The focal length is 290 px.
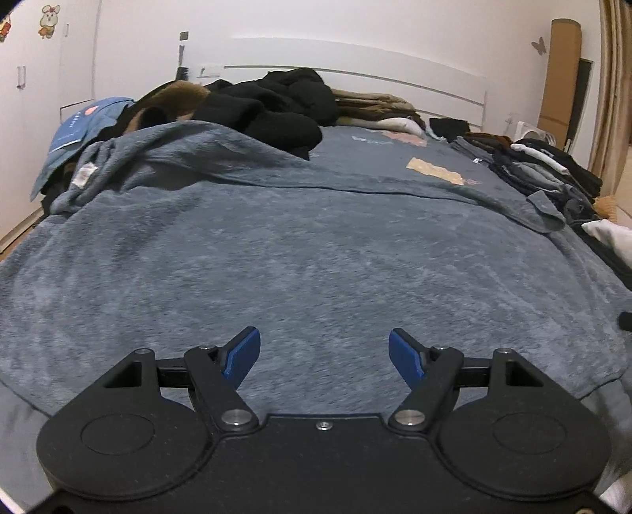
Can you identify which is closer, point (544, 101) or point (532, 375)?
point (532, 375)

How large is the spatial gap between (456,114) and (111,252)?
2.023 m

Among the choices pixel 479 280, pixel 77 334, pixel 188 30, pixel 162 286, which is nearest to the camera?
pixel 77 334

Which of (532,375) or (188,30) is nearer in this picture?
(532,375)

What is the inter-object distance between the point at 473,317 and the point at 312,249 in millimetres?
204

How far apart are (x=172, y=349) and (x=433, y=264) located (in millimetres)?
312

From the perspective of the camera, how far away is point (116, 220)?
286 millimetres

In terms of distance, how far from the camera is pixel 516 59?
55.38 inches

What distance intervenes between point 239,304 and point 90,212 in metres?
0.227

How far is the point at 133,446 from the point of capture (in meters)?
0.043

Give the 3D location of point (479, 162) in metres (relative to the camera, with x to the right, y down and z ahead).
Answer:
(0.708, -0.434, 1.143)

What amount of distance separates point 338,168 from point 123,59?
202.3 cm

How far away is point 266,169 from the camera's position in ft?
1.741

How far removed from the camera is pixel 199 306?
250 mm

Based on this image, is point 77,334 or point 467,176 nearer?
point 77,334

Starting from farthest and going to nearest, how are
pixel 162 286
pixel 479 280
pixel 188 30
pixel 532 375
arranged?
pixel 188 30
pixel 479 280
pixel 162 286
pixel 532 375

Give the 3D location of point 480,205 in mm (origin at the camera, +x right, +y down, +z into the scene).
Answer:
(368, -123, 607)

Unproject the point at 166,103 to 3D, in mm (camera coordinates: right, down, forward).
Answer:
(-312, -309, 464)

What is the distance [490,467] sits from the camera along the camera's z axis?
0.125 ft

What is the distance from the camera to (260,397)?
190 millimetres

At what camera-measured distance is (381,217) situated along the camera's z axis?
1.531 ft

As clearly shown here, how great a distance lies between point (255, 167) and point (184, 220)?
195 mm

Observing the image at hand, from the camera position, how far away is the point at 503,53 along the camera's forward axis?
139.7 cm
